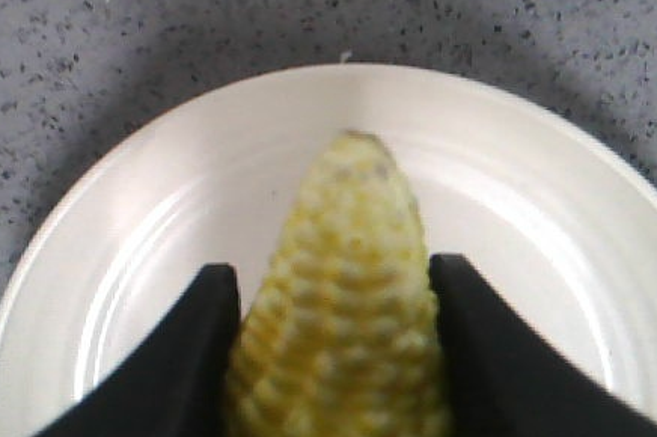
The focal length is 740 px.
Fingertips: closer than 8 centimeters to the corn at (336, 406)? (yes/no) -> Yes
